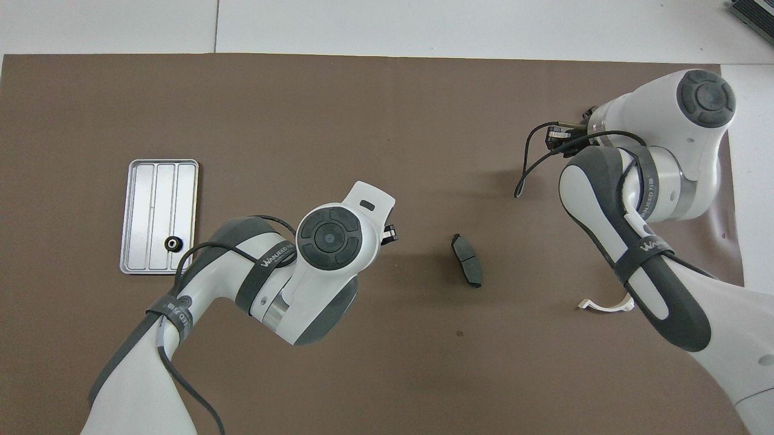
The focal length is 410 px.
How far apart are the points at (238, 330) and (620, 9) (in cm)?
111.1
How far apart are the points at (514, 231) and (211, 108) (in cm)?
70.9
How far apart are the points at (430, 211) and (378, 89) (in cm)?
29.8
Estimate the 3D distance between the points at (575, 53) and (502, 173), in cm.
33.0
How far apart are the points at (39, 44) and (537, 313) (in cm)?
124.8
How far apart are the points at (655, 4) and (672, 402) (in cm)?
88.0
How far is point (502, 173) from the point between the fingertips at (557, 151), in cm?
12.3
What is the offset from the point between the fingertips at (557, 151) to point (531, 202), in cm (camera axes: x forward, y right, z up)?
7.3, -2.6, -9.7
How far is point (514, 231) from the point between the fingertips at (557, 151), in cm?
18.4
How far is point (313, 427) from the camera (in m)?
0.82
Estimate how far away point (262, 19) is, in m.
0.94
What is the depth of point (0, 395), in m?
0.82
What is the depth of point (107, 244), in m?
0.86
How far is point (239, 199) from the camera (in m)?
0.89
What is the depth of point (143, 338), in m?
0.40
